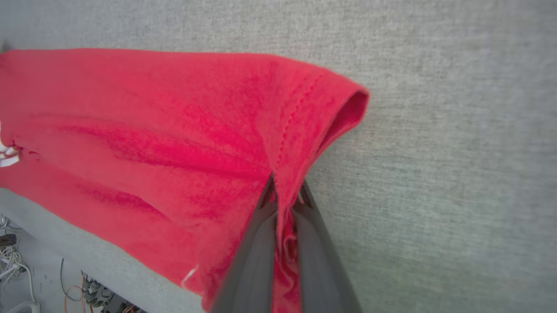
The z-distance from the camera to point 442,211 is 8.9 centimeters.
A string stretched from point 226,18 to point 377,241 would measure 14.1 centimeters.
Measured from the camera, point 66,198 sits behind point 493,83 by 11.9 centimeters.
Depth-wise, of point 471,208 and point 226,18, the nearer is point 471,208.
